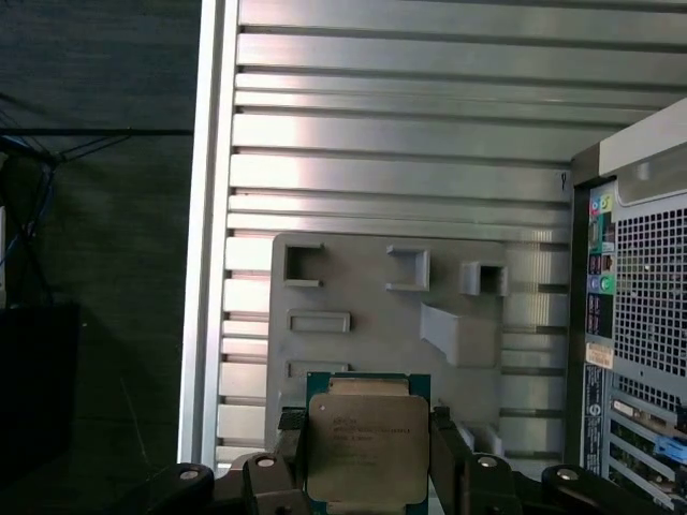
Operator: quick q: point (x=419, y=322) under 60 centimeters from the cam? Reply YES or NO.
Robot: YES.
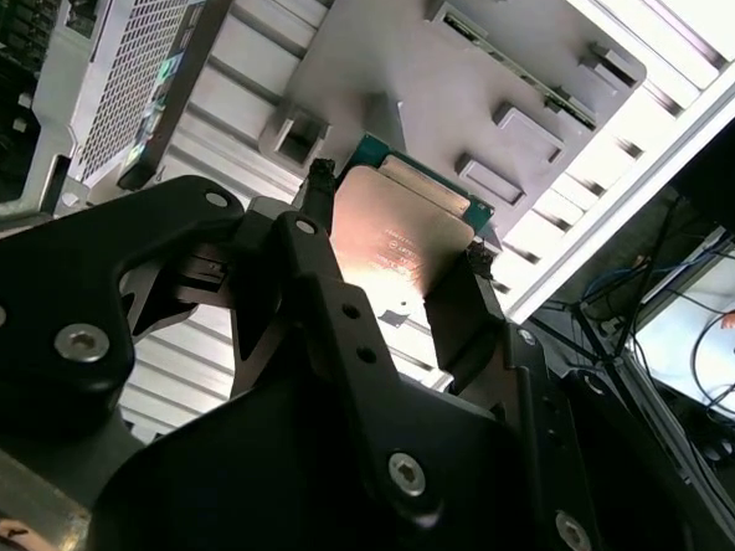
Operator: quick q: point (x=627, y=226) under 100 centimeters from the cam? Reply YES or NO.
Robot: NO.
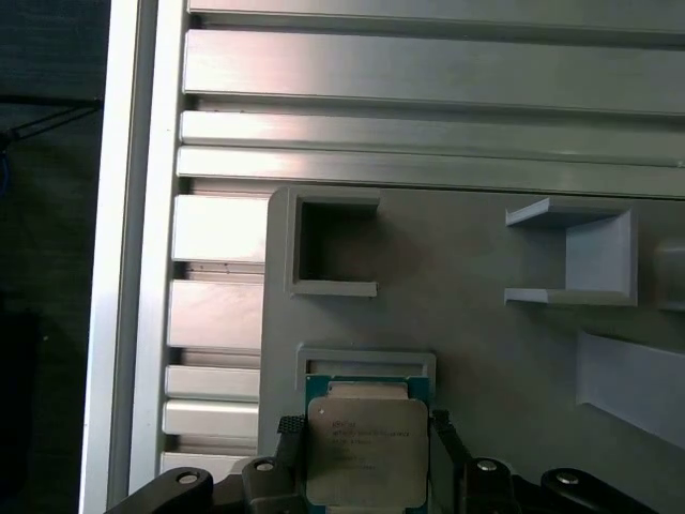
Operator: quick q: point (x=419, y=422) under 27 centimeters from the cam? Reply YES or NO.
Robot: YES.
